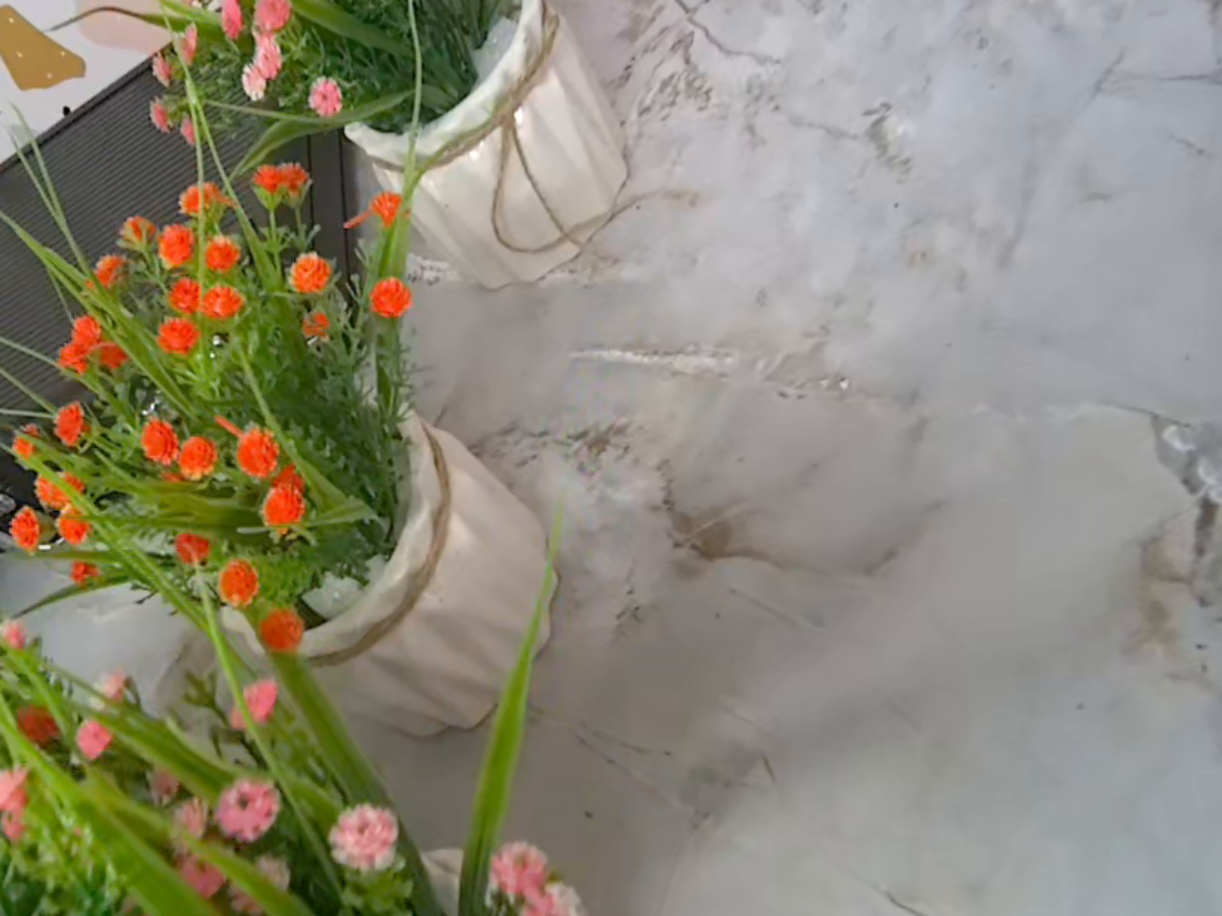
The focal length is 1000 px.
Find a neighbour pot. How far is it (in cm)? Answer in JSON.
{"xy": [416, 652], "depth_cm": 30.2}
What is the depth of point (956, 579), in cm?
28.6
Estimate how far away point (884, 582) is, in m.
0.297
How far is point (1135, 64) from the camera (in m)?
0.320
